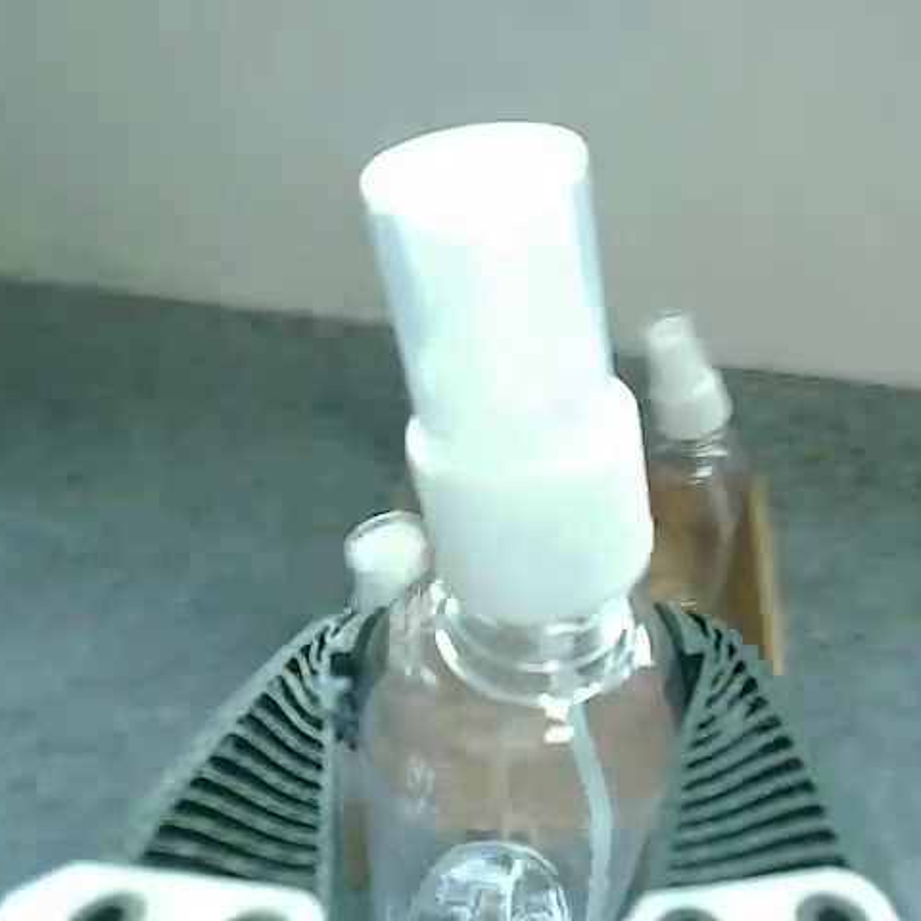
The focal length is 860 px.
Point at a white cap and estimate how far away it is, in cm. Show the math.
Position in the image: (691, 403)
Opposite edges: (658, 318), (702, 437)
Apparent span = √((702 − 658)² + (437 − 318)²) = 127 px
Actual span ≈ 4.4 cm
Distance from the camera = focal length × actual span / apparent span = 860 × 4.4 / 127 = 29.8 cm
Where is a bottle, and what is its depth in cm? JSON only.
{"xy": [517, 753], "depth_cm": 10.0}
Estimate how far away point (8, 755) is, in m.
0.331
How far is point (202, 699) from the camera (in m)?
0.347
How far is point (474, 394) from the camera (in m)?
0.084
